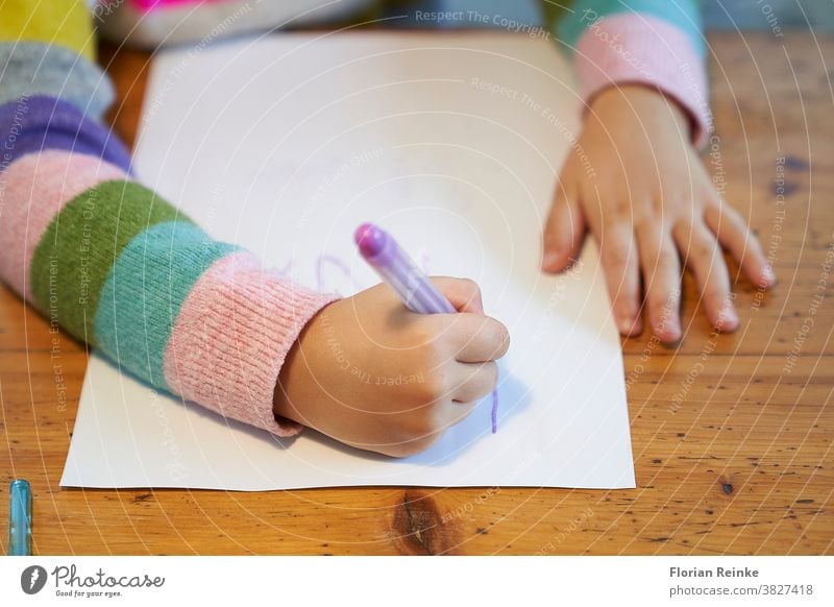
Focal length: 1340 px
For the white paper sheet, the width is 23 cm.
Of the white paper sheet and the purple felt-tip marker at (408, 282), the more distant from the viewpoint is the white paper sheet.
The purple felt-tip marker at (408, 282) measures 1 cm across.
